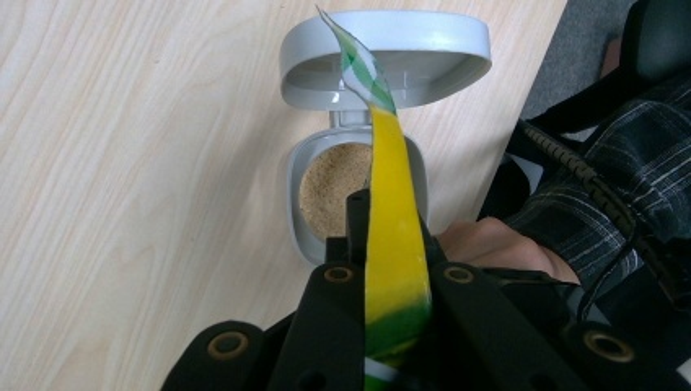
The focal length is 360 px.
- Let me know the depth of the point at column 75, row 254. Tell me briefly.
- The camera is 25.0 cm from the point at column 75, row 254.
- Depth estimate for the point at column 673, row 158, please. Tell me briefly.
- I'd estimate 24.4 cm.
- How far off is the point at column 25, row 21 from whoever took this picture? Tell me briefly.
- The camera is 23.6 cm from the point at column 25, row 21.
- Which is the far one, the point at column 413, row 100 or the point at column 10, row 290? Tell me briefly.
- It would be the point at column 10, row 290.
